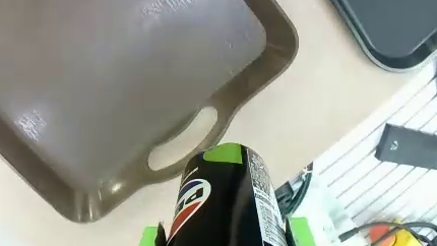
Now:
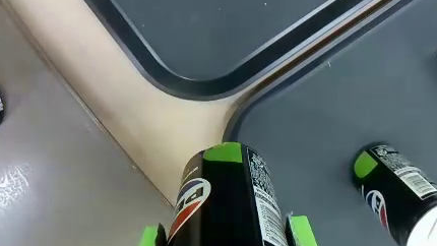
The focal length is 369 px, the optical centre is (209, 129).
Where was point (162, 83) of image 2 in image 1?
out of view
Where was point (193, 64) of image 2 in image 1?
out of view
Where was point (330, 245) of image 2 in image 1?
[372, 4]
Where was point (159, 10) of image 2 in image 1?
out of view
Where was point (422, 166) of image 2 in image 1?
out of view
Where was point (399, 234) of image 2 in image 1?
out of view
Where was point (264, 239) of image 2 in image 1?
on the gripper
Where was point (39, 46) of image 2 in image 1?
out of view
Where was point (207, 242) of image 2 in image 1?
on the gripper
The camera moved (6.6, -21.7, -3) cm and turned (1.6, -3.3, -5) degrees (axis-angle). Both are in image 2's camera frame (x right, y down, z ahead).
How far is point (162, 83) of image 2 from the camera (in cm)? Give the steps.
Same point in image 1: out of view, so can't triangulate
Depth by eye ~ 28.3 cm
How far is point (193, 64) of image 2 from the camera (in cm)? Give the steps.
Same point in image 1: out of view, so can't triangulate
Depth by eye ~ 28.5 cm
